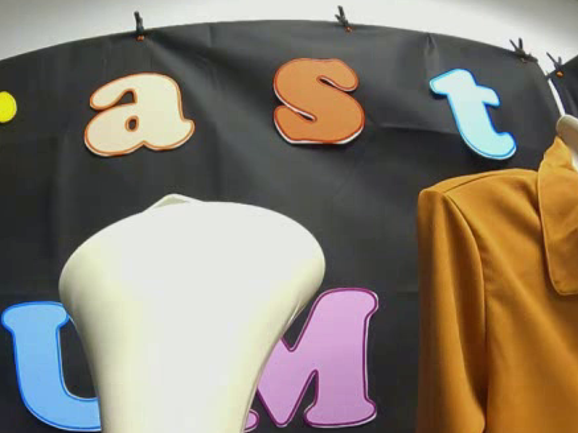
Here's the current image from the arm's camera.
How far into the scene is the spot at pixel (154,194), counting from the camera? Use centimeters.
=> 86.6 cm
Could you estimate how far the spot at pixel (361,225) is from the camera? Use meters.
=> 0.871 m
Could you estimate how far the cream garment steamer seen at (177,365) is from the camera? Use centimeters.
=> 10.8 cm
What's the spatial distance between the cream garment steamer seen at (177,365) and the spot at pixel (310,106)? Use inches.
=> 35.4 in
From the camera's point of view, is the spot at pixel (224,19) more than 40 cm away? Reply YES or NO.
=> YES
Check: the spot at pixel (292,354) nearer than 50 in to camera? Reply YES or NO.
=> YES
